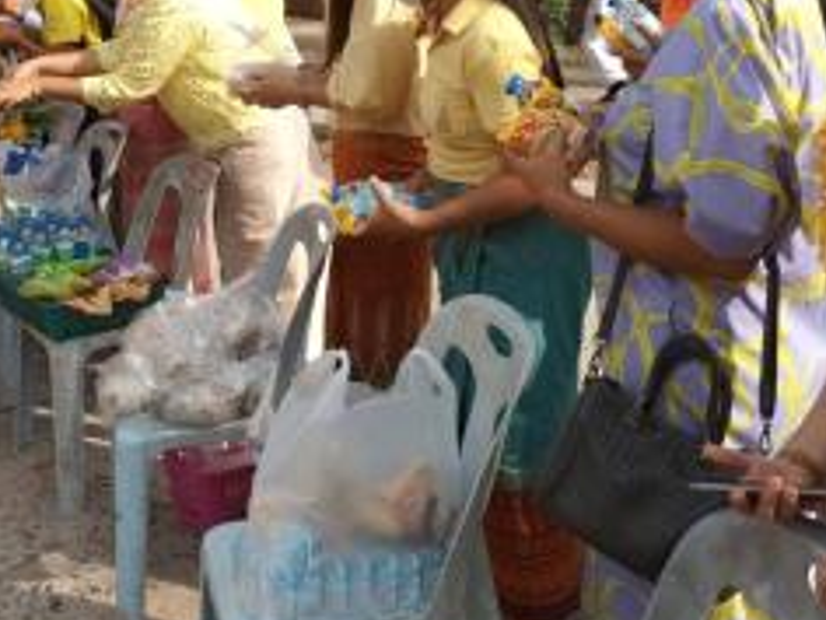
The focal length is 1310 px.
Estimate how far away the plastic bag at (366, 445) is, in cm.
194.7
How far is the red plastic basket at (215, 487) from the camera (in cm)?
288.3
